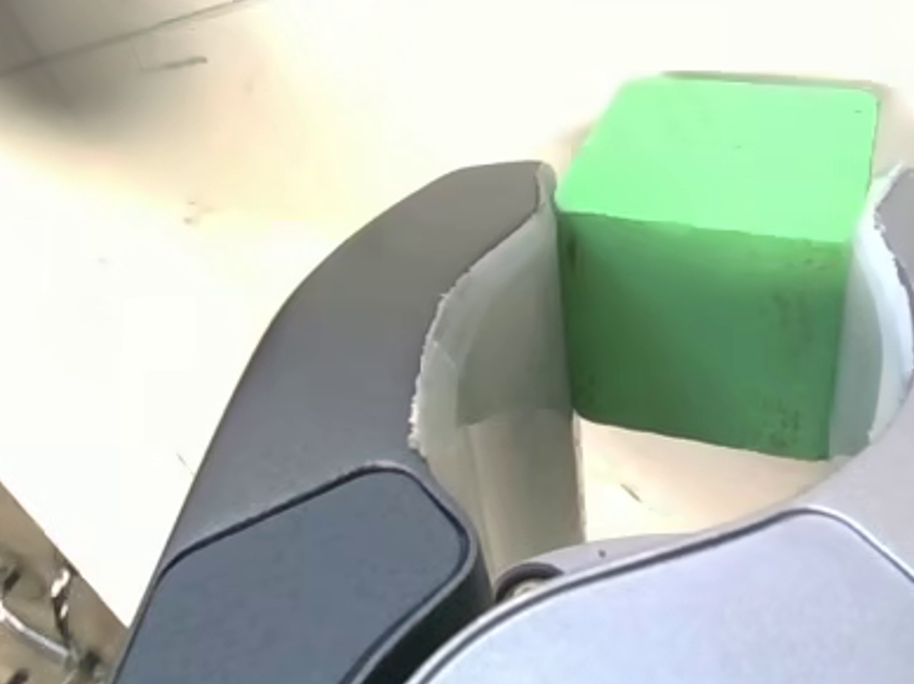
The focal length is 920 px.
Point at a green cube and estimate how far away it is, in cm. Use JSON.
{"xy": [673, 276], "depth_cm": 11.4}
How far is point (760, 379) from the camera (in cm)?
11.7
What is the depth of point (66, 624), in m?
2.17
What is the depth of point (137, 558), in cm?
34.5
